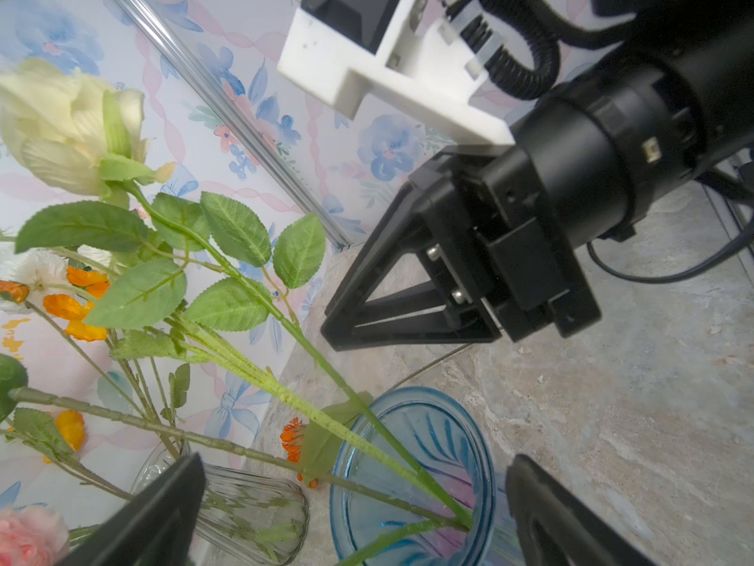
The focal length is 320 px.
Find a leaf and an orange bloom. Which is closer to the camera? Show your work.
Leaf: pixel (145, 293), depth ≈ 18.8 cm
Orange bloom: pixel (13, 291), depth ≈ 25.9 cm
Comparison: 18.8 < 25.9
Answer: leaf
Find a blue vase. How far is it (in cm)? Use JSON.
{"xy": [428, 421], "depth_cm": 19.8}
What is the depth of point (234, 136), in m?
0.738
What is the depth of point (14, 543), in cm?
18.3
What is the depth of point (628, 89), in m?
0.106
